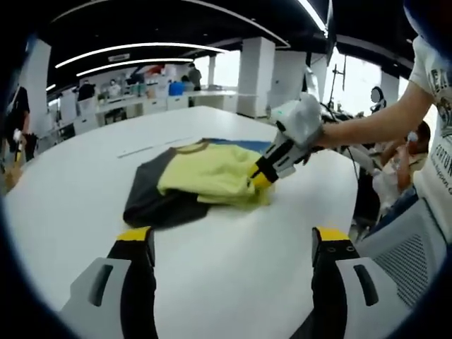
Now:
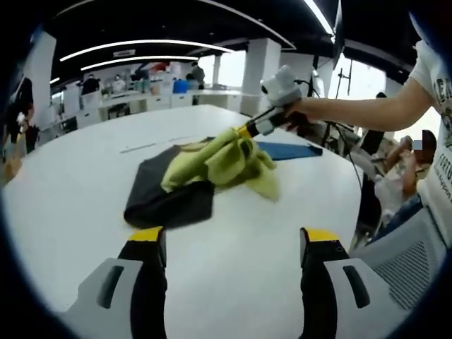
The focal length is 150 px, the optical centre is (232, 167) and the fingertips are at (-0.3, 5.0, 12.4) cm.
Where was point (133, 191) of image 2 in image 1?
[131, 194]
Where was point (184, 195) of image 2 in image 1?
[180, 197]
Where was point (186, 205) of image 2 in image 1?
[183, 205]
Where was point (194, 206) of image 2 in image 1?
[191, 206]
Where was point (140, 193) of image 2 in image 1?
[137, 196]
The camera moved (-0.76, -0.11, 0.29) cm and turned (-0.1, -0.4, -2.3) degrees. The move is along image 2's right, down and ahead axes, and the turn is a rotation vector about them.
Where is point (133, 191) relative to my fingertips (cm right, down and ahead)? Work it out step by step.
Match in image 1: (131, 194)
Lens distortion: too large to triangulate
Depth ~ 24.7 cm
Right of the camera ~ -19.7 cm
Down from the camera ~ 4.9 cm
From the fingertips = (right, down, depth) - fingertips = (-19.7, 4.9, 24.7) - (-0.3, 5.0, 12.4) = (-19.4, -0.1, 12.3) cm
Between the fingers? no
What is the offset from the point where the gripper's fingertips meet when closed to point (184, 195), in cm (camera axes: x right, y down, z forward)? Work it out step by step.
Match in image 1: (180, 197)
Lens distortion: small
Corrected for the turn = (180, 197) rotated by (0.1, 0.4, 2.3) degrees = (180, 195)
Parallax in x = 180 - 184 = -4 px, too small to triangulate
Depth ~ 25.7 cm
Right of the camera ~ -8.6 cm
Down from the camera ~ 5.2 cm
From the fingertips = (right, down, depth) - fingertips = (-8.6, 5.2, 25.7) - (-0.3, 5.0, 12.4) = (-8.3, 0.2, 13.3) cm
Between the fingers? no
